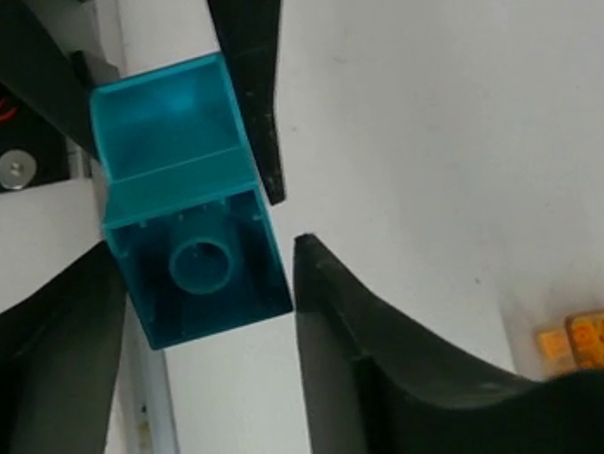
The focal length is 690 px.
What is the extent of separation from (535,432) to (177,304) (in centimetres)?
12.4

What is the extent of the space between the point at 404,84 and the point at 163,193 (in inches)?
15.41

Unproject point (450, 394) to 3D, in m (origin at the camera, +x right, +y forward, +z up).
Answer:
(0.014, 0.070, -0.016)

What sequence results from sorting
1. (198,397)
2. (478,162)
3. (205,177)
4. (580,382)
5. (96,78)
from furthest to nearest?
(478,162) > (198,397) > (96,78) > (205,177) > (580,382)

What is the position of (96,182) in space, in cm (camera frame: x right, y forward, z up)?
(-15.0, 48.7, 3.2)

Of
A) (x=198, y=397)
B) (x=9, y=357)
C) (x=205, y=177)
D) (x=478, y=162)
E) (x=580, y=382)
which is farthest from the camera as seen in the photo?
(x=478, y=162)

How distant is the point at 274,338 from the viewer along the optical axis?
466mm

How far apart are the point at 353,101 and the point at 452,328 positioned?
0.564 ft

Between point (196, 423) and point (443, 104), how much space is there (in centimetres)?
28.1

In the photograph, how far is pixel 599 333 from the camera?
0.431m

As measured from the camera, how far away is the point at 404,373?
0.079 meters

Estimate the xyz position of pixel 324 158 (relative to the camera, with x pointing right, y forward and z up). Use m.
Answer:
(0.015, 0.492, 0.049)

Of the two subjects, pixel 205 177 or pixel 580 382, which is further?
pixel 205 177

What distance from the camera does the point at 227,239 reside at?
143 millimetres

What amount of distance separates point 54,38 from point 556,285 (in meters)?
0.406

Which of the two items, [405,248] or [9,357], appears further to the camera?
[405,248]

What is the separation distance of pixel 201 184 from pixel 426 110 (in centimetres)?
38.4

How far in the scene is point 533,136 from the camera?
0.499 m

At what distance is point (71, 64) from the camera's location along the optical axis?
0.158 m

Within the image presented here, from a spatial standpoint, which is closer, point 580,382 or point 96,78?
point 580,382

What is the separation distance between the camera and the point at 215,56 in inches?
6.39

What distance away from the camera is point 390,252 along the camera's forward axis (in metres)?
0.479

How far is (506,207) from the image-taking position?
488 millimetres
